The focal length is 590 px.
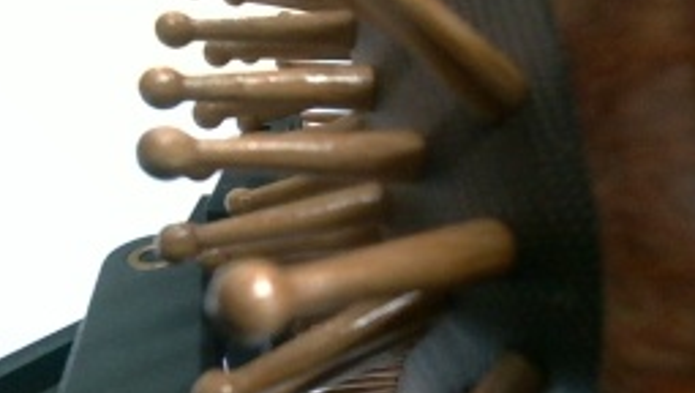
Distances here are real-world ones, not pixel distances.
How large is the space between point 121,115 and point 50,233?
67 millimetres

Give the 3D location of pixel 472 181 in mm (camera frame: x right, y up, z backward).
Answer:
(14, 2, -67)

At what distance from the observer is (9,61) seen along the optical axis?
280 millimetres

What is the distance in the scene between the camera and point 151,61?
31.3cm

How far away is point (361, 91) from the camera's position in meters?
0.081

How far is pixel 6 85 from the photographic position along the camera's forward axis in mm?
270

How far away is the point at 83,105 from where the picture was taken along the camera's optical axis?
0.264 meters

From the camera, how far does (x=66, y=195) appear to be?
0.235 meters

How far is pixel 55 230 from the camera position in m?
0.224

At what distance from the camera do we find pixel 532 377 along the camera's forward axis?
61 millimetres

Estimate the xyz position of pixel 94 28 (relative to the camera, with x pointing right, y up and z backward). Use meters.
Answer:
(-0.129, 0.085, -0.313)

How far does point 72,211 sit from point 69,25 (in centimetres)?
12.4

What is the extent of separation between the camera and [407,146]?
7.3 centimetres

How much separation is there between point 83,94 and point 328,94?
8.76 inches

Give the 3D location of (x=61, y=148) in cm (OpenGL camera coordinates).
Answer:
(-11.5, 1.9, -24.6)
